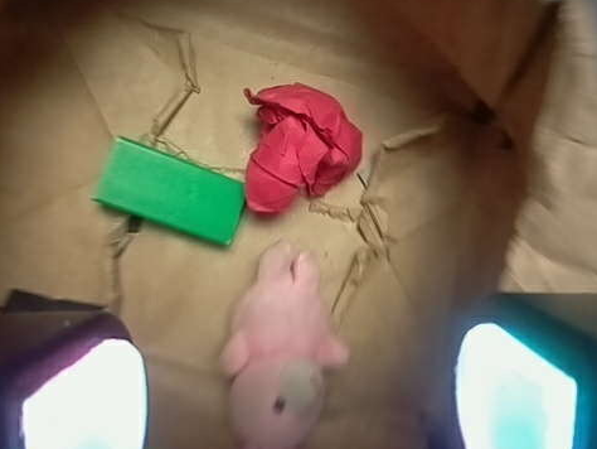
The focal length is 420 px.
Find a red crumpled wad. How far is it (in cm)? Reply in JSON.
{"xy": [302, 145], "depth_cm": 17.8}
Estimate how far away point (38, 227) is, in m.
0.190
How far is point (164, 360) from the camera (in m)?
0.183
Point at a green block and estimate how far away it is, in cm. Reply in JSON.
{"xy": [170, 191], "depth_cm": 18.8}
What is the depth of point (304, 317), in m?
0.175
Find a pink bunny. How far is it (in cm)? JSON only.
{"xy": [276, 355], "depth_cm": 16.6}
